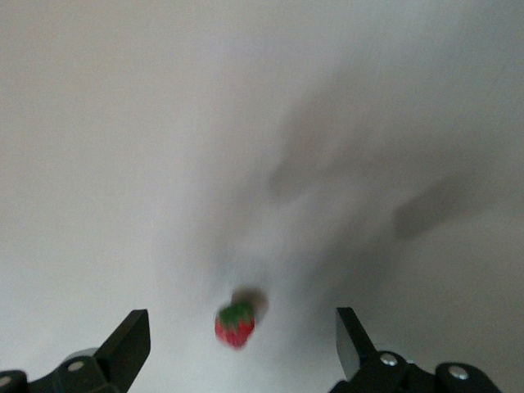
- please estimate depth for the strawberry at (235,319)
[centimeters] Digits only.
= 24.1
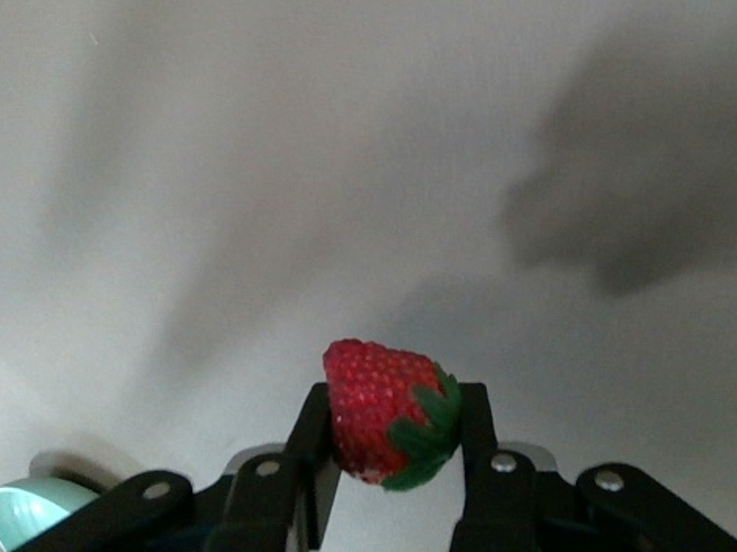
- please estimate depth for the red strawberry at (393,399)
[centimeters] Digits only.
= 13.8
